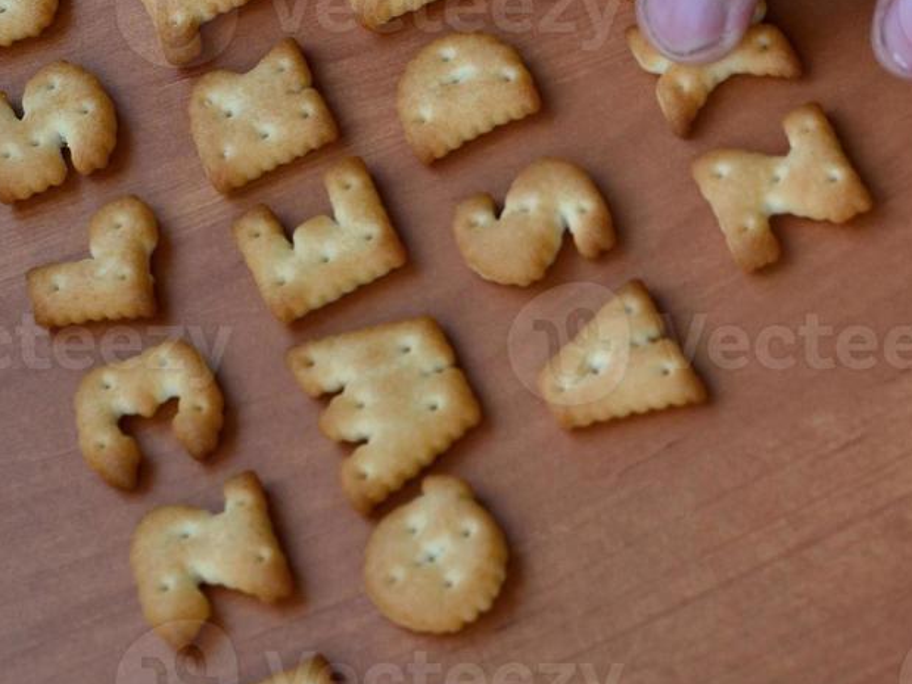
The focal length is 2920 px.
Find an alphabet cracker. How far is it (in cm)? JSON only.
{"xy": [388, 401], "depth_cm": 40.5}
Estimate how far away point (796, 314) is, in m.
0.407
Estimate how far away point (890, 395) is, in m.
0.400
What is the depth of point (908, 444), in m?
0.397
